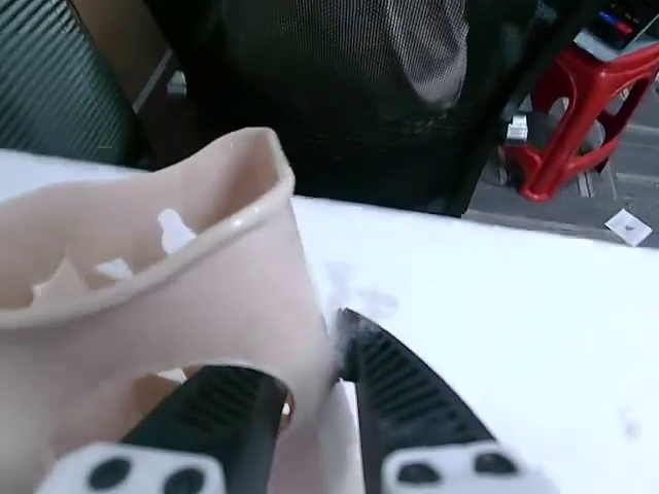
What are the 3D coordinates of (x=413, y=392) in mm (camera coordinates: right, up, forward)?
(16, -31, 101)

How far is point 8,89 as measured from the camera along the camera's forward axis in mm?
889

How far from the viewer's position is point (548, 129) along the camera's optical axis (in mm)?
1390

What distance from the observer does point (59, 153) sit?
3.436 ft

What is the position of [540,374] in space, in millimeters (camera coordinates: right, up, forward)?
(143, -91, 334)

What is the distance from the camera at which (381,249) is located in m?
0.384

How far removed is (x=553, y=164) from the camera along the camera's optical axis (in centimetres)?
125.6

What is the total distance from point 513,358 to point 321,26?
1.206 feet

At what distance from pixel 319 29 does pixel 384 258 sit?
0.860ft

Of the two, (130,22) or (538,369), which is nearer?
(538,369)

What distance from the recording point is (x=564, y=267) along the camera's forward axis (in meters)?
0.380

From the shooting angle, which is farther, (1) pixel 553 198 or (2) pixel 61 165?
(1) pixel 553 198

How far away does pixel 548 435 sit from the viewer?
12.28 inches

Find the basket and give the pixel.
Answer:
(155, 268)

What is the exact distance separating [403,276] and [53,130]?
972mm

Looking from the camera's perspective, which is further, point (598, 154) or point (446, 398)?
point (598, 154)

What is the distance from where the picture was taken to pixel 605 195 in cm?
138.2

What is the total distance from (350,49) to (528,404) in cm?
38.3
